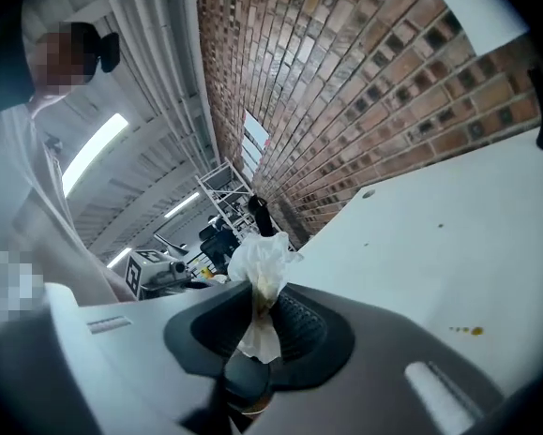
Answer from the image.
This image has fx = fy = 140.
What's the range from the camera to the spot at pixel column 356, row 112? [millimetres] Roughly is fine.

~405 millimetres

The spot at pixel column 318, row 86 — depth? [millimetres] Roughly is fine.

~437 millimetres

What distance separates the spot at pixel column 252, row 128 from the camera? [millimetres] Roughly is fine.

~1059 millimetres

camera to the spot at pixel column 172, row 164 distance pls
[millimetres] Roughly is fine.

~2838 millimetres

